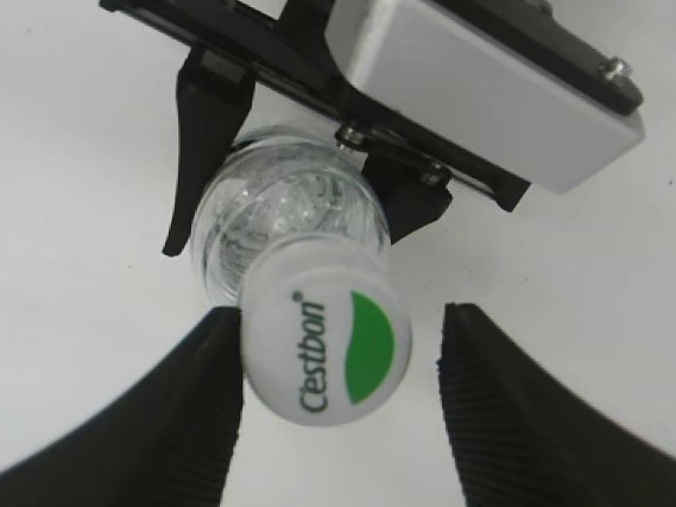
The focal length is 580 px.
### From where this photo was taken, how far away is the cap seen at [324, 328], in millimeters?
The depth of the cap seen at [324, 328] is 103 millimeters.

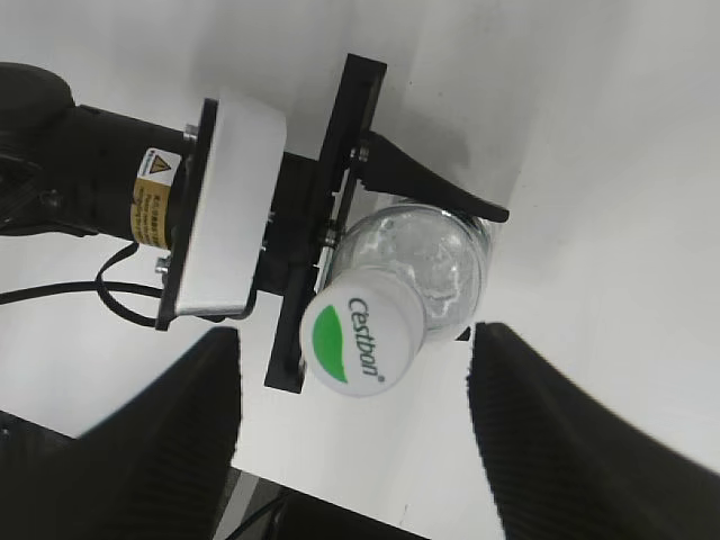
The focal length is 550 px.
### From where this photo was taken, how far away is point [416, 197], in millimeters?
The depth of point [416, 197] is 239 millimeters.

